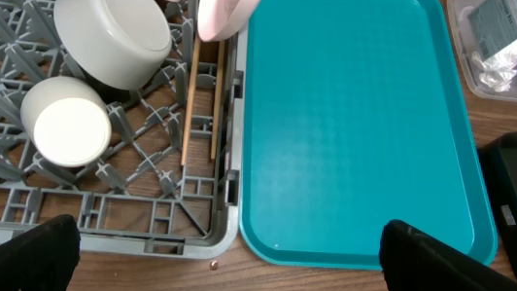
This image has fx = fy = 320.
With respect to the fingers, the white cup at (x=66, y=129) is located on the left.
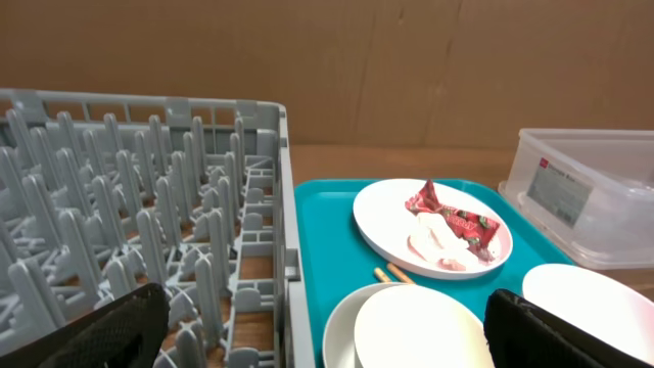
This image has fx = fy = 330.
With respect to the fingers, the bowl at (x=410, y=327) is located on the right.
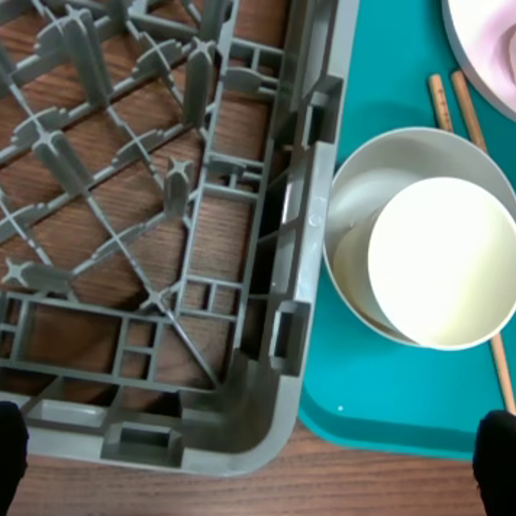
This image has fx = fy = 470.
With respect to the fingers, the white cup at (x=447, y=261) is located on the right.
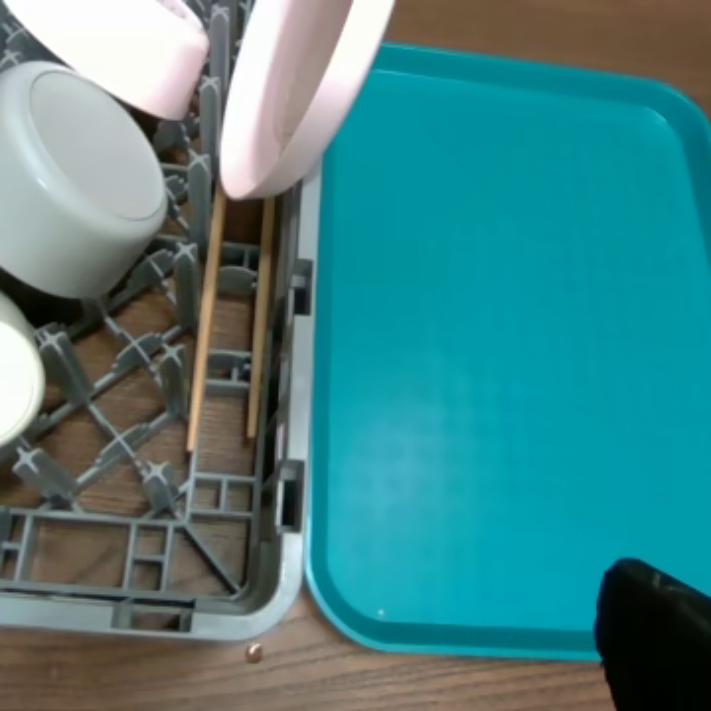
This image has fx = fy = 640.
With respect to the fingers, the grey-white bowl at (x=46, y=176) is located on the left.
